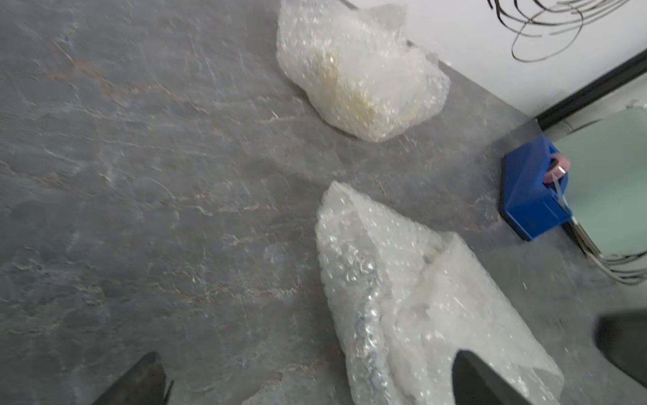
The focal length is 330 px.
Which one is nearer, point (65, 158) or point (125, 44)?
point (65, 158)

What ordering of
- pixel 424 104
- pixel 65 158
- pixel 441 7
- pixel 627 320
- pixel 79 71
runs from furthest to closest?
1. pixel 441 7
2. pixel 424 104
3. pixel 79 71
4. pixel 65 158
5. pixel 627 320

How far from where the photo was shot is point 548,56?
0.639 m

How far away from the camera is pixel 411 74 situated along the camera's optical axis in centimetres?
31.3

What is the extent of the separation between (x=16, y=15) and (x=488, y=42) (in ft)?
2.187

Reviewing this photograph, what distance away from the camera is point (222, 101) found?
26.3 centimetres

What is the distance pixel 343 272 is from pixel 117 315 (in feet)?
0.408

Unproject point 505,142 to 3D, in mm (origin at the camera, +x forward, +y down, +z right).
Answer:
(592, -102, 321)

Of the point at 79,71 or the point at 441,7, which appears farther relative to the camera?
the point at 441,7

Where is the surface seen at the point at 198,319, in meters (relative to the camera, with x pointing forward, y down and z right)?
(0.196, 0.064, -0.075)

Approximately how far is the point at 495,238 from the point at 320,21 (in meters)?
0.334

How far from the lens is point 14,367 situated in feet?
0.476

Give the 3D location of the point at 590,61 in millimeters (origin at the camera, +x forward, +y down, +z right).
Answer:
(657, -264, 528)

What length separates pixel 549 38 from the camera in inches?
23.83

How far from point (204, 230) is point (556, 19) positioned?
68.2cm

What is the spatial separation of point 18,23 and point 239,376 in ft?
0.820

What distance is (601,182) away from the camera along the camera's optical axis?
525mm

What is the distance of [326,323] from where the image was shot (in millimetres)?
245

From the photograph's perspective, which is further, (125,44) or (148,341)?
(125,44)

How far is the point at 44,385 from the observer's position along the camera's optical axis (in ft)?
0.489

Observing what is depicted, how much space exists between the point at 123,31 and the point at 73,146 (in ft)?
0.332

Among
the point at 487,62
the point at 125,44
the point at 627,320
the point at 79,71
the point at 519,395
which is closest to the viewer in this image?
the point at 519,395

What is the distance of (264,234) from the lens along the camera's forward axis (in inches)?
9.50
